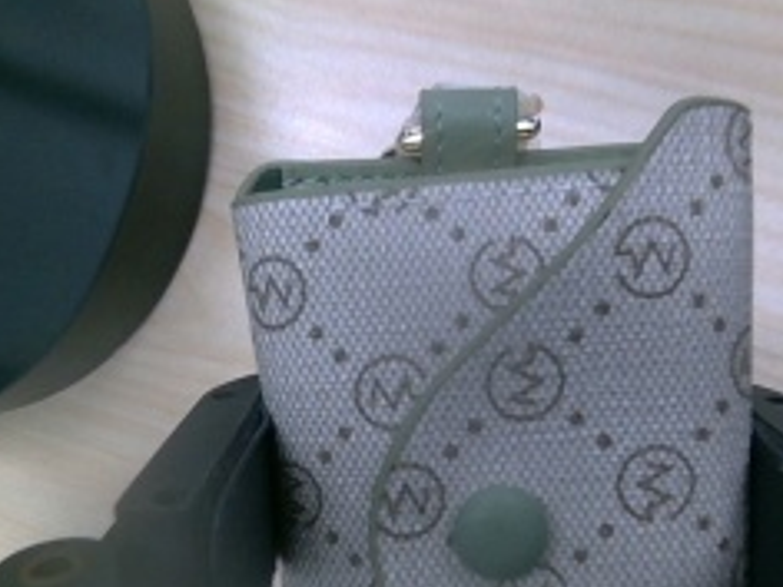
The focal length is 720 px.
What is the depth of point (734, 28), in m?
0.159
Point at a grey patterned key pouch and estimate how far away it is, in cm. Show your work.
Pixel: (499, 286)
Endpoints: (280, 434), (748, 434)
Span in the image = 748 − 280 = 468 px
Physical span ≈ 5.2 cm
Distance = focal length × physical span ÷ span in the image = 720 × 5.2 ÷ 468 = 8.0 cm
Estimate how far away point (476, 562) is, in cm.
7.9
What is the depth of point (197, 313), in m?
0.180
